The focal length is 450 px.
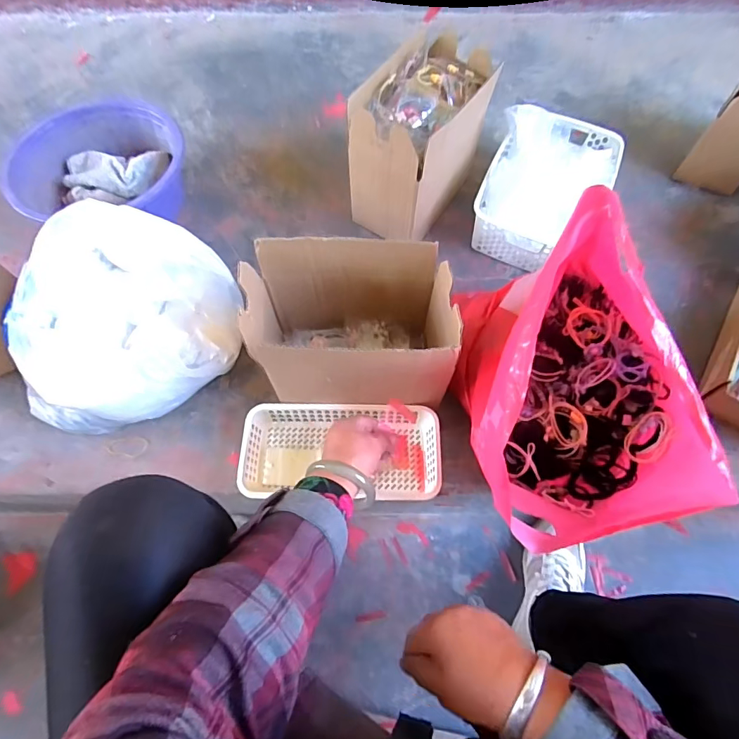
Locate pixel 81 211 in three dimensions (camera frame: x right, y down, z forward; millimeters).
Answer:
(-389, -214, 607)

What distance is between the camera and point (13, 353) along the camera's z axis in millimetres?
581

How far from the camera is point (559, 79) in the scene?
1040 mm

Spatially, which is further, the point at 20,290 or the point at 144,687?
the point at 20,290

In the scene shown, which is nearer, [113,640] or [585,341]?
[113,640]

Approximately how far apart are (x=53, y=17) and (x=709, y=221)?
158.8 cm

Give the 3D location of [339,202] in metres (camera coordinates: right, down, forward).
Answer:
(-0.057, -0.314, 0.843)

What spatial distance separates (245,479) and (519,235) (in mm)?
562

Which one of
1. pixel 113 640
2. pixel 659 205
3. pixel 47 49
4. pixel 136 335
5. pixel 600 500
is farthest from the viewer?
pixel 47 49

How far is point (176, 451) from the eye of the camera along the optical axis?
0.66 m

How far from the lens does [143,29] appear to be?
1.11 metres

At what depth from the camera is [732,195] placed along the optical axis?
86.0cm

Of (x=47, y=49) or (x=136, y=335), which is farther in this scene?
(x=47, y=49)

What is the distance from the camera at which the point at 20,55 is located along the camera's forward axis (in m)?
1.07

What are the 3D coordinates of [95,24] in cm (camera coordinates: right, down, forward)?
(-67.7, -85.0, 111.0)

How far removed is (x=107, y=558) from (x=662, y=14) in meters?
1.68

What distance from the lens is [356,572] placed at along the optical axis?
75.7 cm

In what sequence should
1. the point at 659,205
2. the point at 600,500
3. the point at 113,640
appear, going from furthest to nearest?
the point at 659,205
the point at 600,500
the point at 113,640

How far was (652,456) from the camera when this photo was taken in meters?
0.52

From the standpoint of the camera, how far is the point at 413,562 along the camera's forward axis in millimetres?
762

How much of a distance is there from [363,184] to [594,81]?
0.71m

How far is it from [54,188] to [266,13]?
73.7 cm

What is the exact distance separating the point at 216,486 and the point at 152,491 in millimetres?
279
